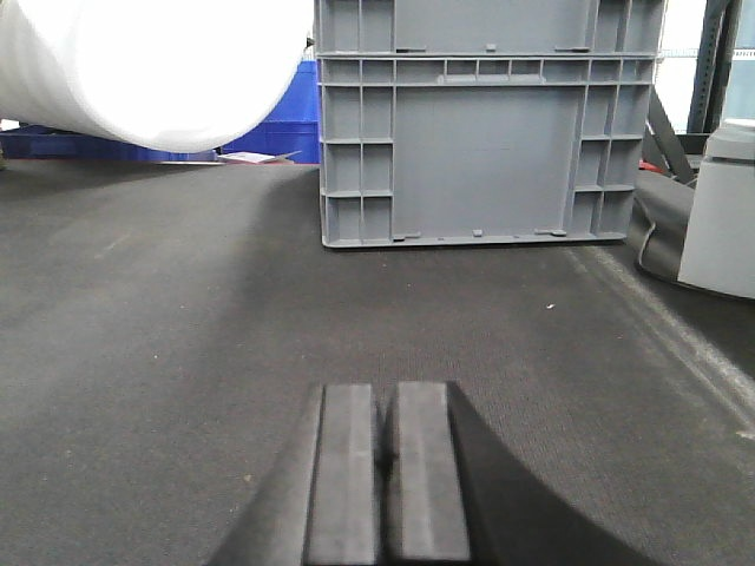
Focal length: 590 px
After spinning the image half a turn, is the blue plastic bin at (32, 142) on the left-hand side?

No

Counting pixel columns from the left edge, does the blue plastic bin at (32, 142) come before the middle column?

Yes

